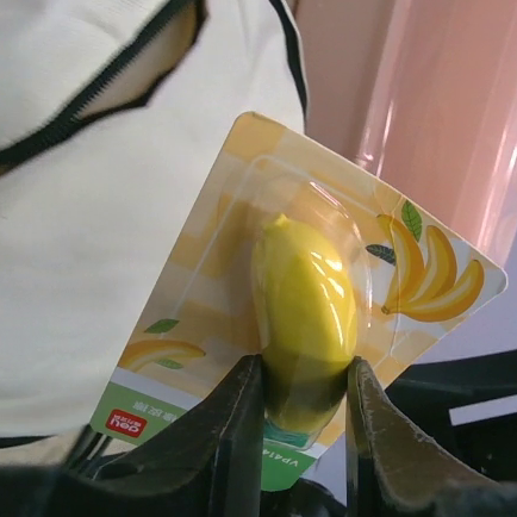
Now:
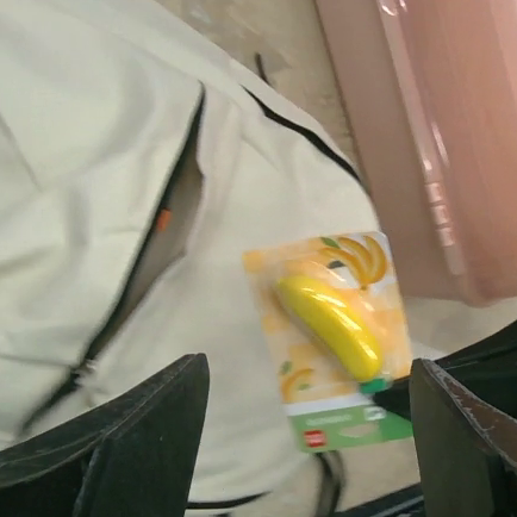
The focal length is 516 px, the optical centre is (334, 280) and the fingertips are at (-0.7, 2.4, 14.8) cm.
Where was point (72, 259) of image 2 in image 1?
[8, 19]
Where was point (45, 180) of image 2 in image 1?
out of view
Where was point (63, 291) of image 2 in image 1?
out of view
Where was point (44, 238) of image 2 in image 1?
out of view
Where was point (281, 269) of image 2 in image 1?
[291, 194]
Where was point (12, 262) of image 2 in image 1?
out of view
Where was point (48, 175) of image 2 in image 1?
out of view
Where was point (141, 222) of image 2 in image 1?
[126, 31]
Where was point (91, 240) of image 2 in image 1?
[51, 8]
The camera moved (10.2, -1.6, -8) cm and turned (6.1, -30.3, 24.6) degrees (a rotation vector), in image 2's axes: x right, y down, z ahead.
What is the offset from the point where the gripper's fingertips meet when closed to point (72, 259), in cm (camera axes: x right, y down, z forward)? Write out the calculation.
Match in image 1: (8, 19)
Lens distortion: small
With the camera's turn undone = (8, 19) rotated by (-6.1, 30.3, -24.6) degrees = (265, 197)
Disparity in x = 265 - 72 = 193 px
Pixels from centre = 265 - 334 = -69 px
Depth = (focal length · move right - pixels from centre · move ahead) / disparity = (516 · 10.2 - (-69) · (-8)) / 193 = (5263.2 - 552) / 193 = 4711.2 / 193 = 24.4 cm
Right of the camera = (x - centre x) · depth / focal length = (72 - 334) · 24.4 / 516 = -12.4 cm
Down from the camera = (y - centre y) · depth / focal length = (259 - 280) · 24.4 / 516 = -1.0 cm
From the fingertips = (right, down, depth) - fingertips = (-12.4, -1.0, 24.4) - (-0.7, 2.4, 14.8) = (-11.7, -3.4, 9.6) cm
Between the fingers? no
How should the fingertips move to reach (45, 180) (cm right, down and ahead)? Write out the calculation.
Match in image 1: out of view, so can't triangulate
Depth ≈ 25.5 cm
Right of the camera = (x - centre x) · depth / focal length = (45 - 334) · 25.5 / 516 = -14.3 cm
Down from the camera = (y - centre y) · depth / focal length = (180 - 280) · 25.5 / 516 = -4.9 cm
From the fingertips = (right, down, depth) - fingertips = (-14.3, -4.9, 25.5) - (-0.7, 2.4, 14.8) = (-13.6, -7.3, 10.7) cm
Between the fingers? no
